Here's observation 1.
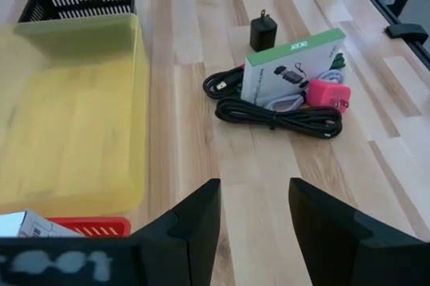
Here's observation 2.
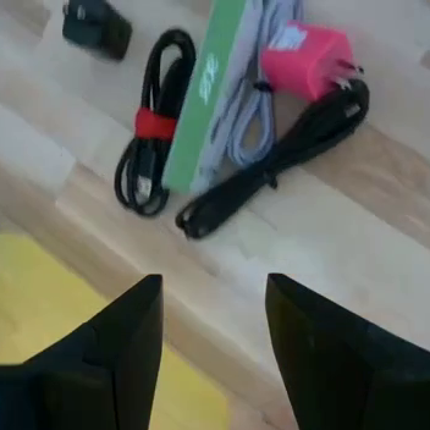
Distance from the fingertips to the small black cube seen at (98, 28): 22 cm.
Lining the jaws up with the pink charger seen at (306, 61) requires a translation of 6 cm right and 7 cm up.
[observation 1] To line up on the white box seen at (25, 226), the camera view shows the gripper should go down.
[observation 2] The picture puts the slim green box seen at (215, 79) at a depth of 20 cm.
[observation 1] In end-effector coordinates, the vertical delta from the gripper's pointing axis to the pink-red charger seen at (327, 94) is 1 cm up.
